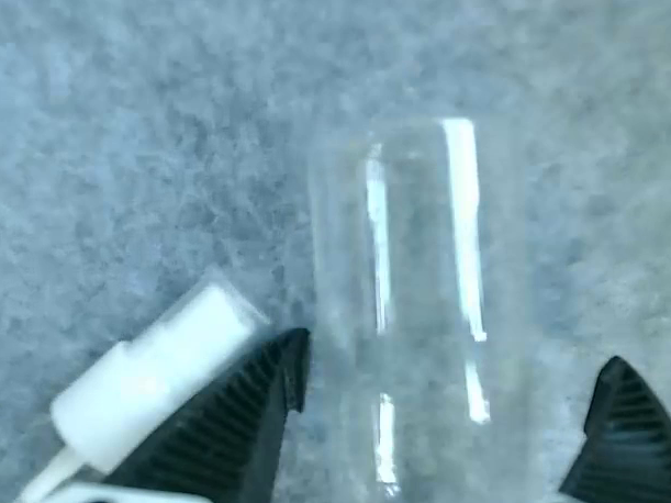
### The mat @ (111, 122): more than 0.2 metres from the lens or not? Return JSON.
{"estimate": false}

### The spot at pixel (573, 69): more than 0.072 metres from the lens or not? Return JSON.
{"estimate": true}

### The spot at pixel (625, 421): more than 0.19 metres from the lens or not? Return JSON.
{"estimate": false}

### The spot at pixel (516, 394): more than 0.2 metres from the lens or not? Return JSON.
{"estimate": false}

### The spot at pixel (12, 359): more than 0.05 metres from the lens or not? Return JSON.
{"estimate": true}

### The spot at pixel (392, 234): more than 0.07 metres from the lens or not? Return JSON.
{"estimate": true}

